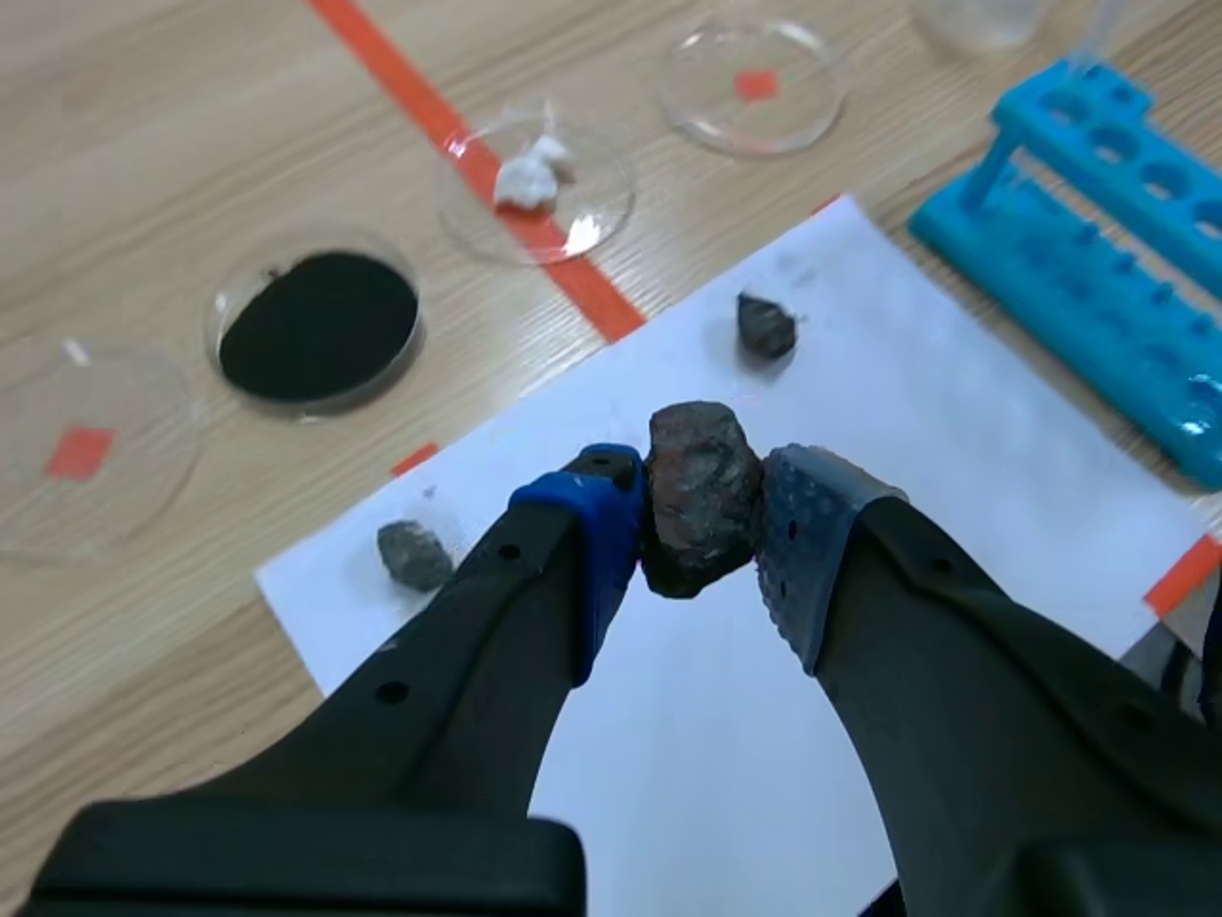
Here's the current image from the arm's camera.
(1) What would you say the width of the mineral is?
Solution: 0.023 metres
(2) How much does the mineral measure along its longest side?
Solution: 0.038 metres
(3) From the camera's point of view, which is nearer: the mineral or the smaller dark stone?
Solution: the mineral
